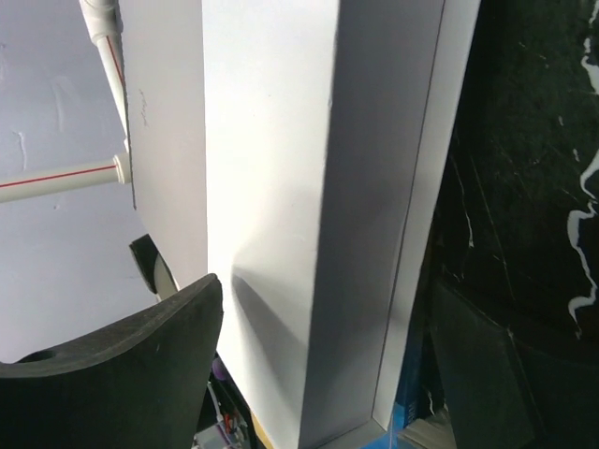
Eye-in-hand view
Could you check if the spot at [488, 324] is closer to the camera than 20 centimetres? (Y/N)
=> Y
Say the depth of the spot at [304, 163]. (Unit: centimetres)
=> 9.6 centimetres from the camera.
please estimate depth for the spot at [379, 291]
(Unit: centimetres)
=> About 11.0 centimetres from the camera.
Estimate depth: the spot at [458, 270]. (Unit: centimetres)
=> Looks like 13.8 centimetres.
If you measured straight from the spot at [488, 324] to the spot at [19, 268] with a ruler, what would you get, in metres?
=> I'd say 0.738 metres.
